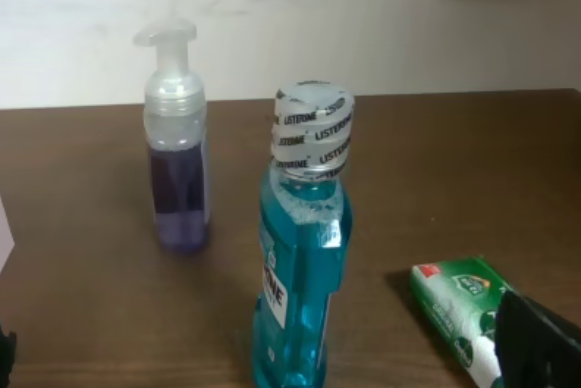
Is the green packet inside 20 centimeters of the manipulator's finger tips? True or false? false
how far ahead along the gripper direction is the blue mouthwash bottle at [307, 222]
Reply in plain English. The forward offset of the blue mouthwash bottle at [307, 222] from the gripper's fingertips along the tool axis is 8.7 centimeters.
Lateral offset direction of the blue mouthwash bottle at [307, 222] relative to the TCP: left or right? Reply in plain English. With respect to the fingers, the blue mouthwash bottle at [307, 222] is located on the right.
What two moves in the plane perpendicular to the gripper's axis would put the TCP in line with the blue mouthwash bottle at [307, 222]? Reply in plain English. To line the gripper up with the blue mouthwash bottle at [307, 222] in its own frame, it should move 3.0 centimeters right and 3.0 centimeters down.
